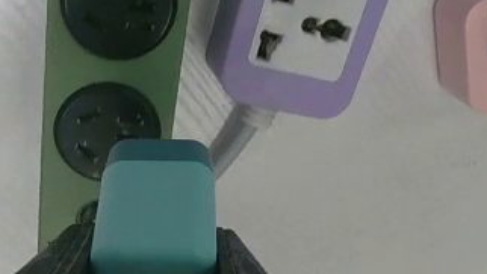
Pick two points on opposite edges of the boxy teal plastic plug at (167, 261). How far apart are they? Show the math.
Actual span ≈ 2.4 cm
Opposite edges: (91, 261), (215, 261)
Span in the image = 215 - 91 = 124 px
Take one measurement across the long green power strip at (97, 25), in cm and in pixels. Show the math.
Actual span ≈ 4.4 cm
Opposite edges: (48, 23), (185, 30)
Span in the image = √((185 - 48)² + (30 - 23)²) = 137 px
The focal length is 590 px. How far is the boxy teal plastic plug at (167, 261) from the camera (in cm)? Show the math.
Depth = focal length · actual span / span in the image = 590 · 2.4 / 124 = 11.4 cm
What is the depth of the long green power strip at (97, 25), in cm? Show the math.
Depth = focal length · actual span / span in the image = 590 · 4.4 / 137 = 18.9 cm
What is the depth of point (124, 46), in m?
0.193
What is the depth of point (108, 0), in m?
0.186
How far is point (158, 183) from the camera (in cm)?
13.3
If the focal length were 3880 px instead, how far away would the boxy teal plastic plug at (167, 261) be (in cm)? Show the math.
Depth = focal length · actual span / span in the image = 3880 · 2.4 / 124 = 75.1 cm
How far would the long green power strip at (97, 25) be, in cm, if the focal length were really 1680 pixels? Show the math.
Depth = focal length · actual span / span in the image = 1680 · 4.4 / 137 = 54.0 cm
